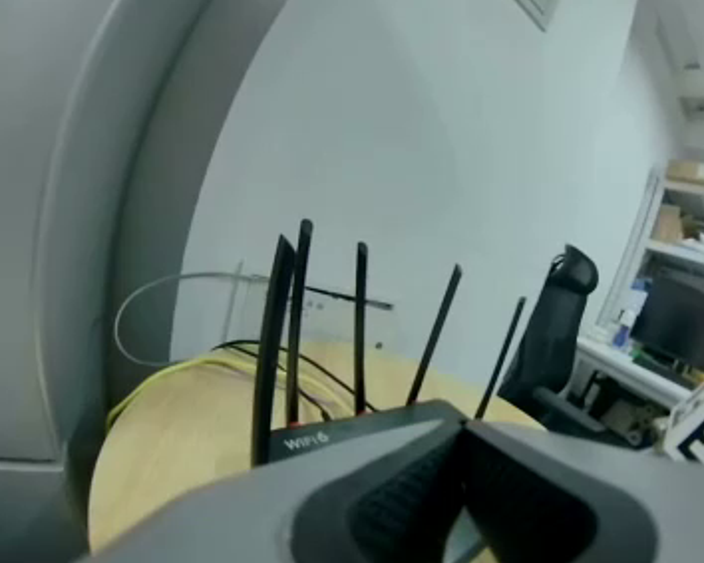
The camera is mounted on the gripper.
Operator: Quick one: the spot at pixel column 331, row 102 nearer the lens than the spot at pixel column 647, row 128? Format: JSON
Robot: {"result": true}
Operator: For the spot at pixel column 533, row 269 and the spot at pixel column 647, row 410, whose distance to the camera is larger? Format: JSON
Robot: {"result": "spot at pixel column 647, row 410"}
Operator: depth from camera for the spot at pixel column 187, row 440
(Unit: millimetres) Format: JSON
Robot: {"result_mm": 262}
